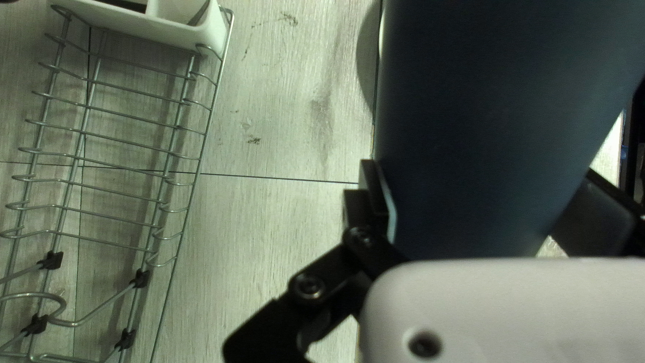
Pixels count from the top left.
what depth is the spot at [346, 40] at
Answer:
405 millimetres
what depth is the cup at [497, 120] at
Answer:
99 millimetres
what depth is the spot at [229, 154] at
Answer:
397 millimetres
